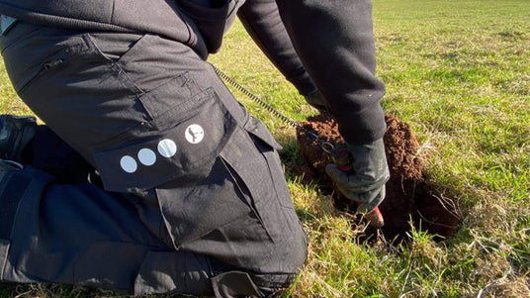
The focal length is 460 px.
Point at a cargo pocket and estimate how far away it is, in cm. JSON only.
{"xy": [189, 179], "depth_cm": 64.9}
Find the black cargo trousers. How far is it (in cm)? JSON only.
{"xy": [145, 176], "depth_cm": 64.1}
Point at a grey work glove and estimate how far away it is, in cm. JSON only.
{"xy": [363, 175], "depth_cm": 76.7}
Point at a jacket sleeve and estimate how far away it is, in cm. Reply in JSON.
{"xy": [270, 23], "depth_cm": 101.6}
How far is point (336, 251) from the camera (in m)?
0.77
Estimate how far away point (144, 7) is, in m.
0.64
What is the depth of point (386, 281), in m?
0.70
